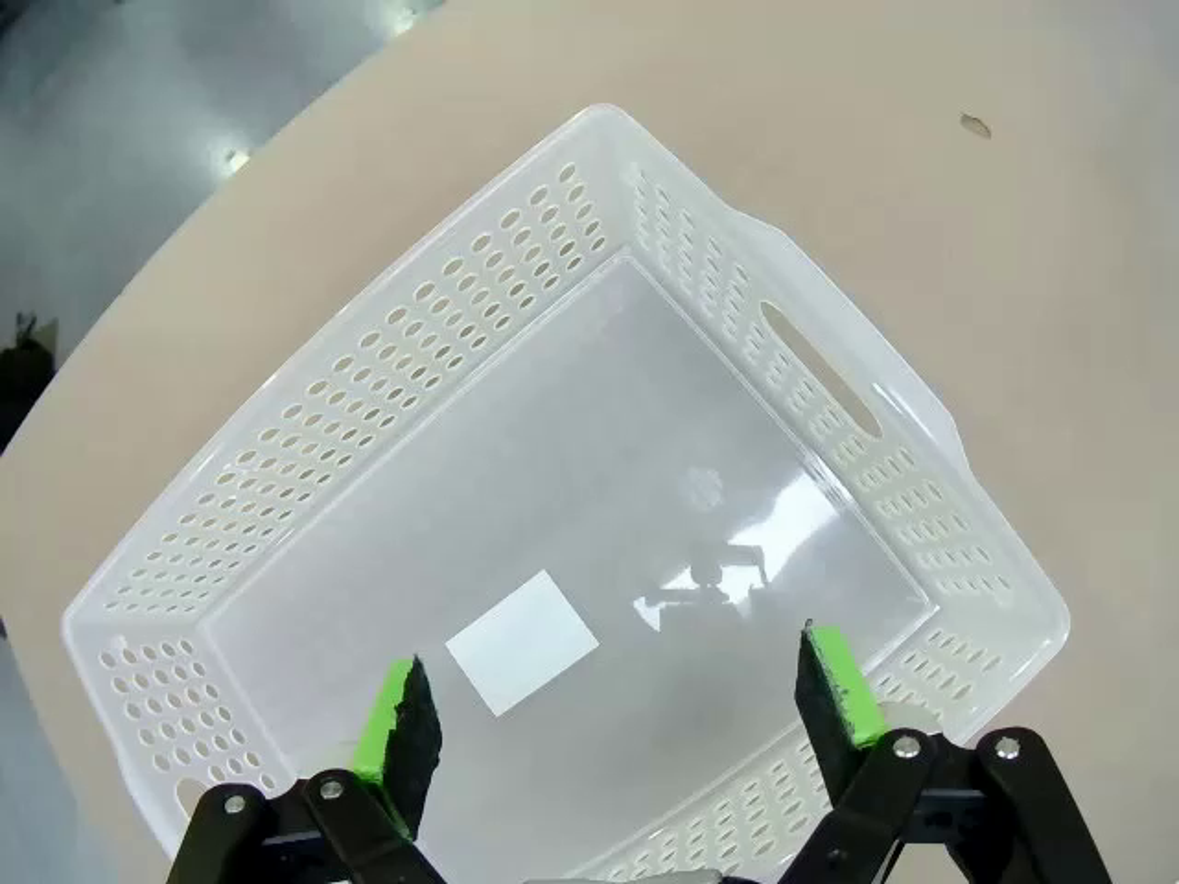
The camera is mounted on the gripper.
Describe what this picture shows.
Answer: A black gripper with bright green on its fingertips is held over a white basket with a white rectangular piece lying in it, on a pale beige surface.
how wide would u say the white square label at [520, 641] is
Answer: 3.5 centimeters
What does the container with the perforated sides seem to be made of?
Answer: It seems to be made of translucent white plastic.
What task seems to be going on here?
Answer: A two-fingered gripper seems to be reaching into a basket, perhaps to pick up or place something.
